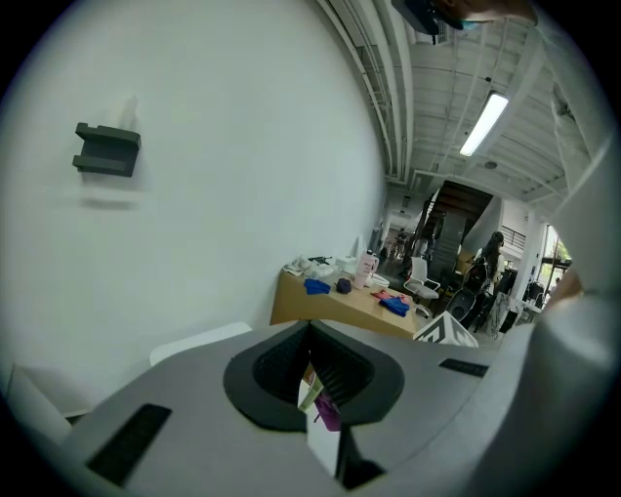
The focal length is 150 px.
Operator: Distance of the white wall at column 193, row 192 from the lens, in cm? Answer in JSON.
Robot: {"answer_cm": 37.8}
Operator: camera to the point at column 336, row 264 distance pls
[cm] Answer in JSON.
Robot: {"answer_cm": 134.8}
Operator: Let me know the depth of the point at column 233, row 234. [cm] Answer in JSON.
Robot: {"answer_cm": 55.2}
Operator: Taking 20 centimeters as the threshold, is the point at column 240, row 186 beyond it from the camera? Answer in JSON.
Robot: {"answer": true}
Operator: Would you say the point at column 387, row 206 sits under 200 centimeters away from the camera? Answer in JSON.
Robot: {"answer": false}
